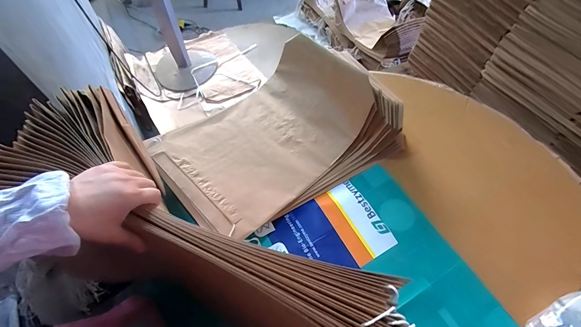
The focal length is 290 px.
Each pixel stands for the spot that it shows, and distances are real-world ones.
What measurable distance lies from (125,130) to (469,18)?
52.64 inches

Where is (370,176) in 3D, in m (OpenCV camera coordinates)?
(0.233, 0.038, 0.842)

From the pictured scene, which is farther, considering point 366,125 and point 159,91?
point 159,91

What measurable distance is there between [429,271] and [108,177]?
27.85 inches

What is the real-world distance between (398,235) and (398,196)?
0.11 m

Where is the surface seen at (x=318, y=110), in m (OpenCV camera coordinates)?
(0.085, -0.160, 0.869)

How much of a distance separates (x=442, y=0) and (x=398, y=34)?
313 mm

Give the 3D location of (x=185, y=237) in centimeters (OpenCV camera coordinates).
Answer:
(-12.7, 8.9, 34.9)

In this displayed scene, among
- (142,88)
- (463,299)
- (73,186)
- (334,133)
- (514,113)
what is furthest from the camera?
(142,88)

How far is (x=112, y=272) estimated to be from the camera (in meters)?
0.64

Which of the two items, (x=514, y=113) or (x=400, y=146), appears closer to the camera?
(x=400, y=146)

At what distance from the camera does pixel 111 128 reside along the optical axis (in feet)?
1.54

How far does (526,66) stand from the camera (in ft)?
3.44

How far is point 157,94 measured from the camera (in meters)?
1.75

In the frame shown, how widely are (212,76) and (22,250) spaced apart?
167.4 centimetres

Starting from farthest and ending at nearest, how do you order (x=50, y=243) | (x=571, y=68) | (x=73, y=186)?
(x=571, y=68) > (x=73, y=186) > (x=50, y=243)

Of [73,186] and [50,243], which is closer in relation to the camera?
[50,243]

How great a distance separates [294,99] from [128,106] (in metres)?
1.18

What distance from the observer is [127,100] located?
5.391 ft

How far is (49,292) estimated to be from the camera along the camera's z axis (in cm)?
74.4

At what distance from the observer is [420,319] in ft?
2.11

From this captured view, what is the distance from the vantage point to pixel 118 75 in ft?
4.97

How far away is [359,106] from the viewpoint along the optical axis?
0.79 meters
